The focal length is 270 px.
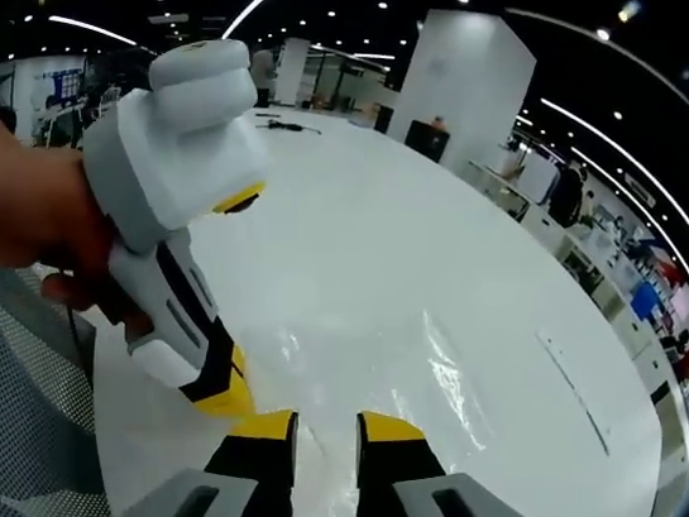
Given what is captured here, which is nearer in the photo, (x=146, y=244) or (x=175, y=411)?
(x=146, y=244)

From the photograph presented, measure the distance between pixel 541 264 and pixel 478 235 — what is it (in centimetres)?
27.8

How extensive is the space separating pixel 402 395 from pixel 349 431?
2.55 inches

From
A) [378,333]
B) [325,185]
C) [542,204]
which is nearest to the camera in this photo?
[378,333]

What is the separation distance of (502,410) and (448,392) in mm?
82

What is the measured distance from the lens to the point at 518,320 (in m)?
0.381

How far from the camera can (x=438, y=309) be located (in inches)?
13.23

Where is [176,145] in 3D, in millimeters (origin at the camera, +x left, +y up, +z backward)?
(52, 37, -67)

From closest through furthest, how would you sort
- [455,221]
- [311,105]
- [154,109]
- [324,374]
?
[154,109] → [324,374] → [455,221] → [311,105]

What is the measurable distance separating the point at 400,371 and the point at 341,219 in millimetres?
278

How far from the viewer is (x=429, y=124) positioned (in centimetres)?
200.6

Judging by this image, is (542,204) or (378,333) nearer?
(378,333)

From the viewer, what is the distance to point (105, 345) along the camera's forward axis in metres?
0.156

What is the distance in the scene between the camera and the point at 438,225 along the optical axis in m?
0.574

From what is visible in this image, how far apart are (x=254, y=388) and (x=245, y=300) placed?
0.316ft

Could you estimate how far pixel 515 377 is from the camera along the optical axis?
275mm

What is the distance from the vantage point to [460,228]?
615 mm

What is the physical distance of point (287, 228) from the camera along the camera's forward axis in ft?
1.246

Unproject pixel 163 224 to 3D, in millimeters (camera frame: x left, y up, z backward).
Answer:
(57, 12, -70)

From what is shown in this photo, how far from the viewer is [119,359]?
15.5cm

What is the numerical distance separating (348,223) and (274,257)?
0.544ft

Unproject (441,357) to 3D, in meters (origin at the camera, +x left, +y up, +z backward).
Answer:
(-0.110, -0.107, -0.270)
